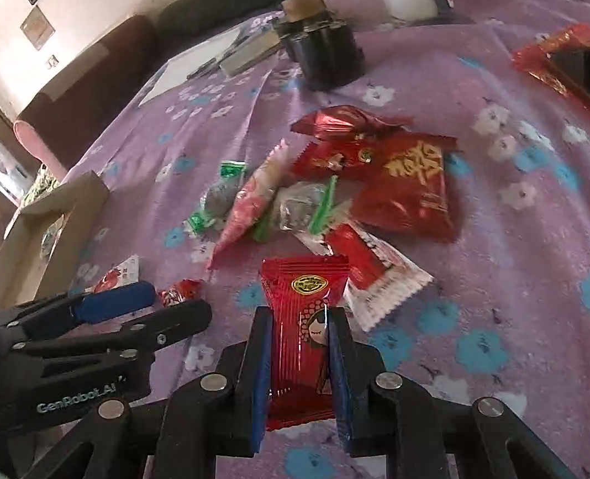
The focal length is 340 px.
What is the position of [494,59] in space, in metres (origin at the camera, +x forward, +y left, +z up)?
(0.214, -0.163, 0.145)

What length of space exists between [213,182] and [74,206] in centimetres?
17.7

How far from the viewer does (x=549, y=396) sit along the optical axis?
0.095 m

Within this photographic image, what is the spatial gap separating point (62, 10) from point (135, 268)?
2.411 m

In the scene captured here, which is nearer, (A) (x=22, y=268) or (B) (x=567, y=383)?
(B) (x=567, y=383)

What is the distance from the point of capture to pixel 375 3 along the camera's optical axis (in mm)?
358

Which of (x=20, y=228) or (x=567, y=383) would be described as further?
(x=20, y=228)

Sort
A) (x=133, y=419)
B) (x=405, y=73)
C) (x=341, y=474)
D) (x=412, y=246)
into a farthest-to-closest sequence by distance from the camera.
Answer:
(x=405, y=73) → (x=412, y=246) → (x=341, y=474) → (x=133, y=419)

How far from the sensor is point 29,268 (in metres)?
0.353

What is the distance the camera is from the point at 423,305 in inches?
5.74

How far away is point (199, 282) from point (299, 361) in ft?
0.394

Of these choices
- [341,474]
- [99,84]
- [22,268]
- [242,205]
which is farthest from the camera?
[99,84]

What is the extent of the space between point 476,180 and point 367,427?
0.495 ft

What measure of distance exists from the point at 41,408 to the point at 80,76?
63.48 inches

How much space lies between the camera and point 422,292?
0.490 ft

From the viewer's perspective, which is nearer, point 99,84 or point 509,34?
point 509,34

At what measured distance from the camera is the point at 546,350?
0.106 meters

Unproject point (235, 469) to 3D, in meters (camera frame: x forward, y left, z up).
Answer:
(0.132, 0.028, -0.109)

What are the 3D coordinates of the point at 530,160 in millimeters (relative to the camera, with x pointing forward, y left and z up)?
(152, -130, 43)

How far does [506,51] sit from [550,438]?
0.920ft

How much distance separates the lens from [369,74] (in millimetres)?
275

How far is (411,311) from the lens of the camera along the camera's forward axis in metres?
0.147

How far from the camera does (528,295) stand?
0.403ft
